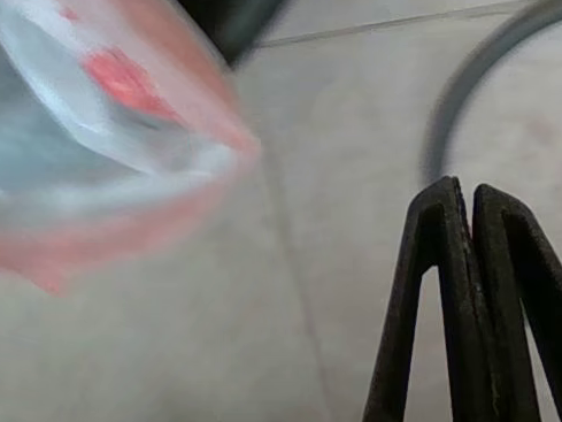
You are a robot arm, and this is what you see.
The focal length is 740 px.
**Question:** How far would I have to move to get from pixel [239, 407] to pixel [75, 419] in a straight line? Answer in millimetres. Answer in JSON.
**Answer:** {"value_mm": 134}

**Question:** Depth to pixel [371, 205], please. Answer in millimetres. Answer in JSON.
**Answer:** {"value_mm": 525}

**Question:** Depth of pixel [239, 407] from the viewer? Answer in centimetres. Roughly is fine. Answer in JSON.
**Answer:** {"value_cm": 61}

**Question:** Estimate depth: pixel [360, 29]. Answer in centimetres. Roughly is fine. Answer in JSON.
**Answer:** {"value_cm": 47}

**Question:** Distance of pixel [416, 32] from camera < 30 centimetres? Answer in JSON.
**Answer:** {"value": false}

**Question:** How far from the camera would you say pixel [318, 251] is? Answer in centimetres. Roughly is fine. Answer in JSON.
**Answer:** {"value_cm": 55}

